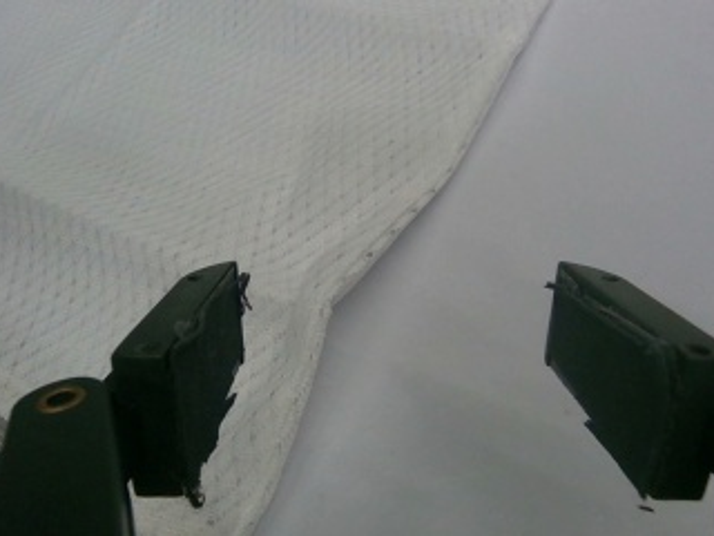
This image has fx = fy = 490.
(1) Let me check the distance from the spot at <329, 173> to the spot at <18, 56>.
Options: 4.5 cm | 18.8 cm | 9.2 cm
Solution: 18.8 cm
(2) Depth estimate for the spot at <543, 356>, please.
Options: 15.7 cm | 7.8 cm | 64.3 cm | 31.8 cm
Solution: 15.7 cm
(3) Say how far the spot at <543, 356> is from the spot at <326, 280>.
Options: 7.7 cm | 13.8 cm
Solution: 7.7 cm
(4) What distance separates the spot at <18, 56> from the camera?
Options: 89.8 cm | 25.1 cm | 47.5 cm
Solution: 25.1 cm
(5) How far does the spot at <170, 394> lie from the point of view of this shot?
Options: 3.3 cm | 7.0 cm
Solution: 7.0 cm
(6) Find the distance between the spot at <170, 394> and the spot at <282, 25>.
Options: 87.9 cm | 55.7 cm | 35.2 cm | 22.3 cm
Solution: 22.3 cm
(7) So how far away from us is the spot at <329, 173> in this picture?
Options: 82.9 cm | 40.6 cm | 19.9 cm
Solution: 19.9 cm
